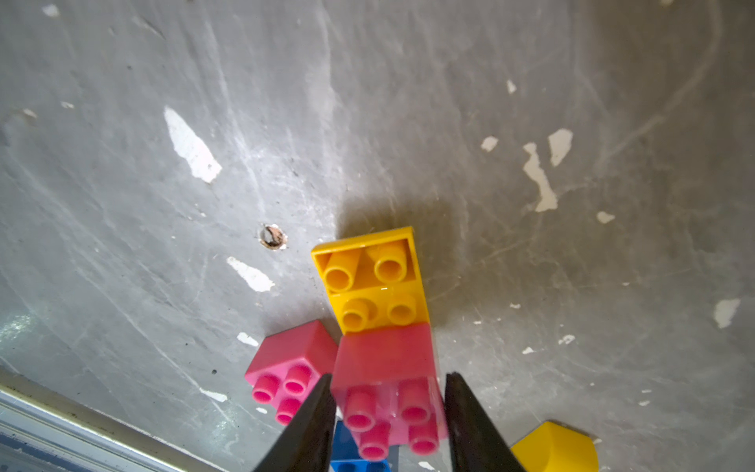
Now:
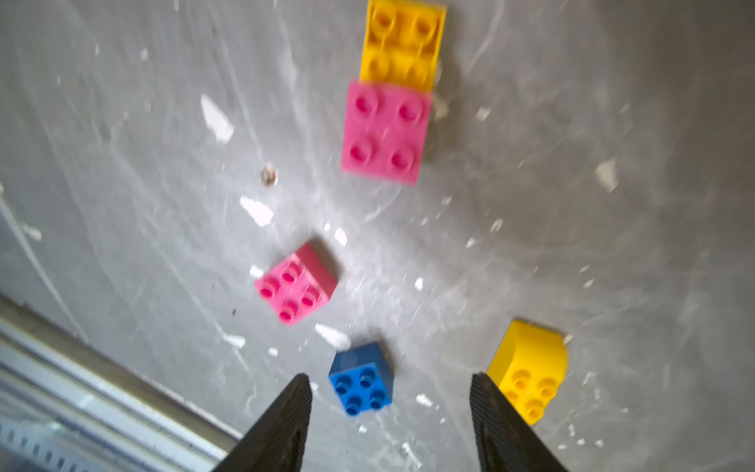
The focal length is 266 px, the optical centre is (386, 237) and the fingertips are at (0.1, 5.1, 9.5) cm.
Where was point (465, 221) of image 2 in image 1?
[530, 329]
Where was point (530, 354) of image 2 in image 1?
[564, 462]
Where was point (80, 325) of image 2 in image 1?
[3, 356]
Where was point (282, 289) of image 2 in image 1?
[283, 390]
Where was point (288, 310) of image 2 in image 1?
[287, 413]
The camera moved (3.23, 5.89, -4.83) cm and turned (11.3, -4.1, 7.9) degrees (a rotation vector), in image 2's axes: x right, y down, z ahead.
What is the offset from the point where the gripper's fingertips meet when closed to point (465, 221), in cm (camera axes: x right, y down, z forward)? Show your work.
In image 1: (530, 329)
Lens distortion: small
Without the rotation = (530, 329) rotated by (-11.3, 4.1, -7.9) degrees = (587, 373)
Disparity in y = 373 − 221 = 152 px
Pixels from centre = 373 − 237 = 136 px
Depth = (focal length × move down − pixels from centre × move ahead) ÷ disparity = (266 × 5.89 − 136 × (-4.83)) ÷ 152 = (1566.74 − (-656.88)) ÷ 152 = 2223.62 ÷ 152 = 14.6 cm
Right of the camera = (x − centre x) × depth ÷ focal length = (465 − 386) × 14.6 ÷ 266 = 4.3 cm
Down from the camera = (y − centre y) × depth ÷ focal length = (221 − 237) × 14.6 ÷ 266 = -0.9 cm
Offset = (right, down, depth) − fingertips = (4.3, -0.9, 14.6) − (0.1, 5.1, 9.5) = (4.2, -6.0, 5.1) cm
Is that point where the fingertips would close? no
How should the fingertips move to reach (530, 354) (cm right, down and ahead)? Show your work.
In image 1: (564, 462)
Lens distortion: small
Without the rotation = (564, 462) rotated by (-11.3, 4.1, -7.9) degrees = (681, 553)
Disparity in y = 553 − 354 = 199 px
Pixels from centre = 553 − 237 = 316 px
Depth = (focal length × move down − pixels from centre × move ahead) ÷ disparity = (266 × 5.89 − 316 × (-4.83)) ÷ 199 = (1566.74 − (-1526.28)) ÷ 199 = 3093.02 ÷ 199 = 15.5 cm
Right of the camera ≈ 8.3 cm
Down from the camera ≈ 6.4 cm
Offset = (right, down, depth) − fingertips = (8.3, 6.4, 15.5) − (0.1, 5.1, 9.5) = (8.2, 1.3, 6.0) cm
Is that point where the fingertips would close? no
